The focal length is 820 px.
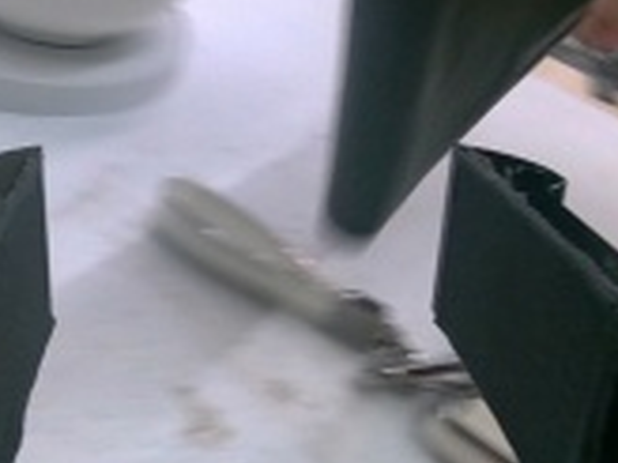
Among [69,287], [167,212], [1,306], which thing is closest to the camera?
[1,306]

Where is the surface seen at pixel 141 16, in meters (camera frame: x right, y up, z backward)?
(-0.070, 0.089, -0.330)

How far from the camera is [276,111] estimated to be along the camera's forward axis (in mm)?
397

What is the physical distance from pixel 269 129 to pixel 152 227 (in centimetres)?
10.6

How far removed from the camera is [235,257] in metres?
0.28

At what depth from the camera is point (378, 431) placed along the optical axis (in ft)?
0.85

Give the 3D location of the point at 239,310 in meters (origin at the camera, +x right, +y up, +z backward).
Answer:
(-0.024, -0.026, -0.275)

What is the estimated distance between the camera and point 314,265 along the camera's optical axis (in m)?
0.31

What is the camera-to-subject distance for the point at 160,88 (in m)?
0.36

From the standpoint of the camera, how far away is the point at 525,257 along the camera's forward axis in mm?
94

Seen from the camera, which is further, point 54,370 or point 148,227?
point 148,227

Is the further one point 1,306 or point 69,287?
point 69,287

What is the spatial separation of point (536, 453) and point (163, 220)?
20.6cm

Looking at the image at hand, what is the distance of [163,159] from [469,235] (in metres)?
0.24

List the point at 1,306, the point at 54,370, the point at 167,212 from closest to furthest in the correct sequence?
the point at 1,306 → the point at 54,370 → the point at 167,212

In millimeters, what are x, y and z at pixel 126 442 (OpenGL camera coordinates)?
(-49, -57, -217)

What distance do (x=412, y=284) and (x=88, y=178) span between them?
130mm

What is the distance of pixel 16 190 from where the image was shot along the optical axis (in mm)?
93

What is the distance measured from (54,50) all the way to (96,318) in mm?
143

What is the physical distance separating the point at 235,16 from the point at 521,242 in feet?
1.32

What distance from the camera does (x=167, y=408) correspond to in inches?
9.11

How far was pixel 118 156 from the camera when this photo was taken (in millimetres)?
317
